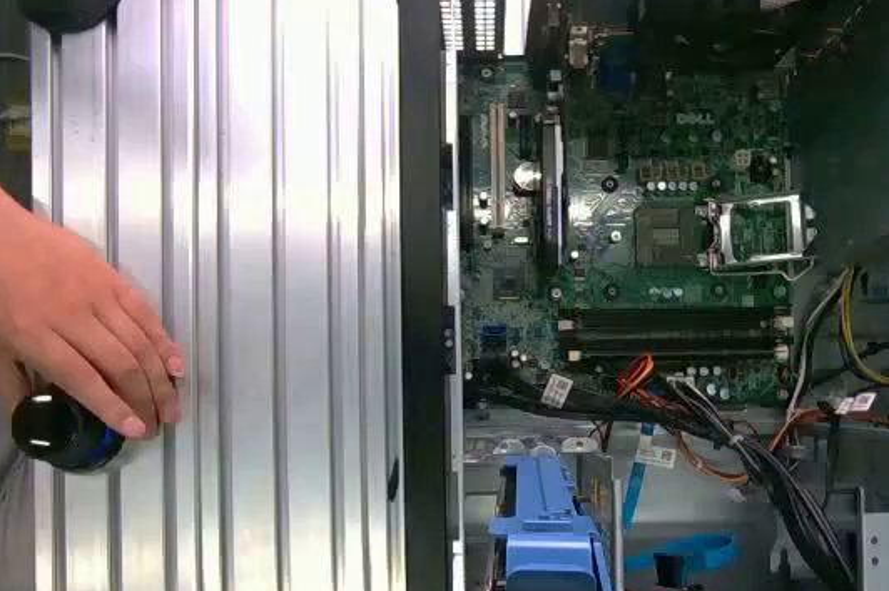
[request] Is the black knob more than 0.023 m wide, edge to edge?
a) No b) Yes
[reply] b
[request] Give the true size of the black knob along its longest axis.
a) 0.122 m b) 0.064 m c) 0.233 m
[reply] b
